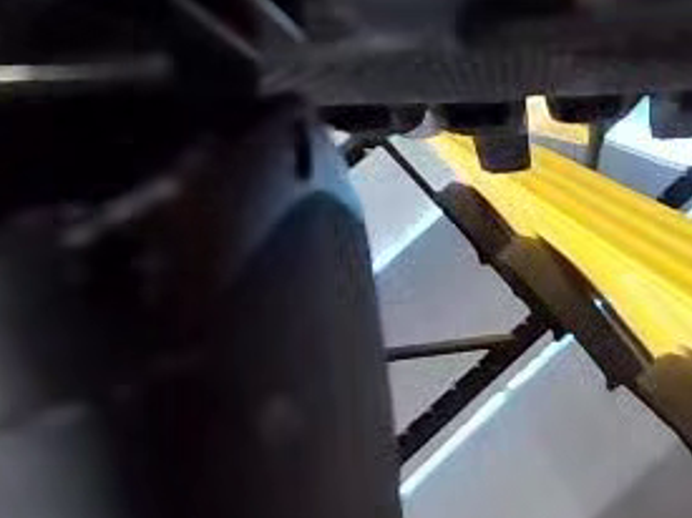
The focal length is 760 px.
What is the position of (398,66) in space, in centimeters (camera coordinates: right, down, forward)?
(0.5, -1.8, 7.3)

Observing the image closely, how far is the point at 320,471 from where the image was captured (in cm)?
6.0

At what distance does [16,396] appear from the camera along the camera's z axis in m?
0.05

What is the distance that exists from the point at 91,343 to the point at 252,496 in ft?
0.05

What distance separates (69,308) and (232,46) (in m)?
0.03

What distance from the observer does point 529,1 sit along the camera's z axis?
0.06 m

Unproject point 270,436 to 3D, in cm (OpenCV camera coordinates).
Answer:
(-0.5, 1.3, 5.5)

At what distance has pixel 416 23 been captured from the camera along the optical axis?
0.06 meters

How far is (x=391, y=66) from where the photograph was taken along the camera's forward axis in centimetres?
7.3

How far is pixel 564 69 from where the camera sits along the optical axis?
0.244ft

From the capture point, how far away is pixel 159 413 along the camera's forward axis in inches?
1.85

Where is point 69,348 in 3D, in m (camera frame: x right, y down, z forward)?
(-0.015, 0.005, 0.047)

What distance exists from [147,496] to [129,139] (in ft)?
0.08

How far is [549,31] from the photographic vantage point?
0.208 ft

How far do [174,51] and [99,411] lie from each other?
2.8 centimetres

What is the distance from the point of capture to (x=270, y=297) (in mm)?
58
